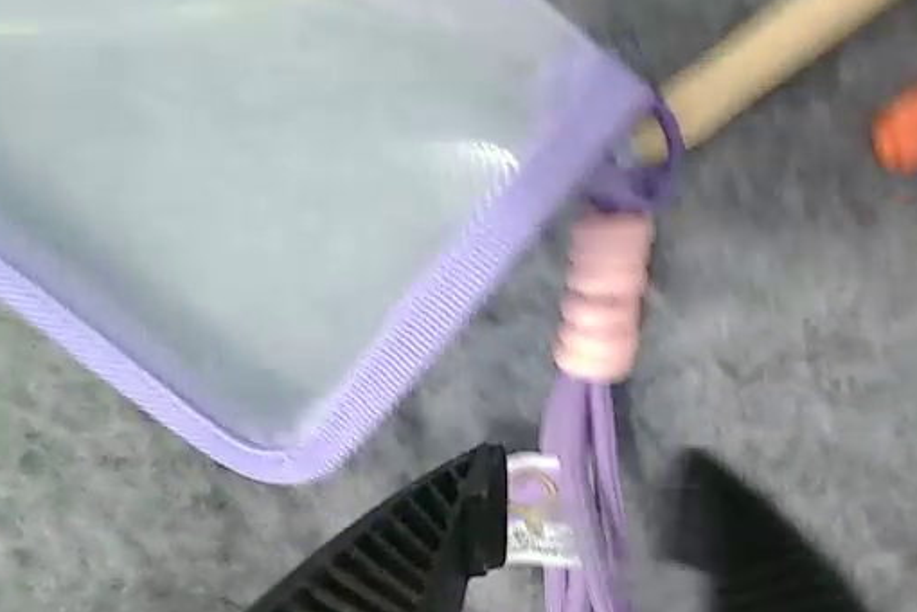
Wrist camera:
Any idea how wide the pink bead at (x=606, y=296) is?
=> Approximately 16 millimeters.
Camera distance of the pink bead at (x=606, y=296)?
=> 167 millimeters from the camera.
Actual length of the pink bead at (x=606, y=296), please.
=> Somewhere around 35 millimeters.
